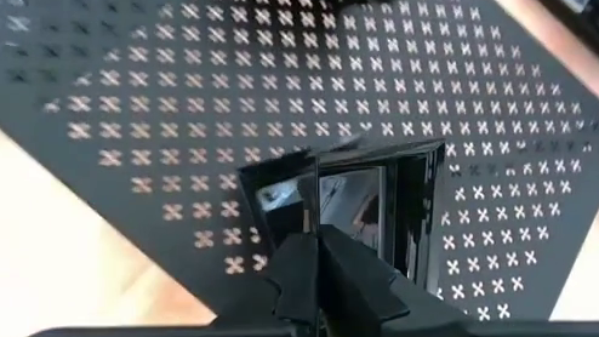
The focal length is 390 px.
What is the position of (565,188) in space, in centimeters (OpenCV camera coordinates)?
(14.2, 1.1, 21.8)

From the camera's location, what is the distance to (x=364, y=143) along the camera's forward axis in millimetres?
186

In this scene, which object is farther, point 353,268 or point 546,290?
point 546,290

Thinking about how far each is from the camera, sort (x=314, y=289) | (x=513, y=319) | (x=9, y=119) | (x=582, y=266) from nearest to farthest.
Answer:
(x=314, y=289), (x=9, y=119), (x=513, y=319), (x=582, y=266)

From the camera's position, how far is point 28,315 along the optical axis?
254mm

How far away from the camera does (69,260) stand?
27.0 cm

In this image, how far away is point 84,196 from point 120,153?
0.070 feet

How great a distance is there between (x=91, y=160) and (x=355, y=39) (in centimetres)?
13.4

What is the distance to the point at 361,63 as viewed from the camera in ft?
0.638

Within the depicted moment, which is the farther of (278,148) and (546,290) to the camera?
(546,290)

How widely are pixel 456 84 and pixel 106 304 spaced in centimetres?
26.8

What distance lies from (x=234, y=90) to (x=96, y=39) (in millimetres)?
60

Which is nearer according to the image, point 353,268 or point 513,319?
point 353,268

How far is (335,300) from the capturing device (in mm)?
84

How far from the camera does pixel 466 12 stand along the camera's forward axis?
0.223 metres

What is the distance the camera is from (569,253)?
0.683 feet

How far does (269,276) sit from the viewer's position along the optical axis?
7.4 centimetres

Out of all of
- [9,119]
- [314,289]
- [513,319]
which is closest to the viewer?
[314,289]

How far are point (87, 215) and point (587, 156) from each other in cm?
32.4

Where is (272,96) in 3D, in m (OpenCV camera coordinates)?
(-0.013, -0.032, 0.176)

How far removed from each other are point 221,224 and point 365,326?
10.1 cm

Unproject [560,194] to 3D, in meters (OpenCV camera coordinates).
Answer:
(0.138, 0.014, 0.215)

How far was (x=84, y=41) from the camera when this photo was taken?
15.5 centimetres
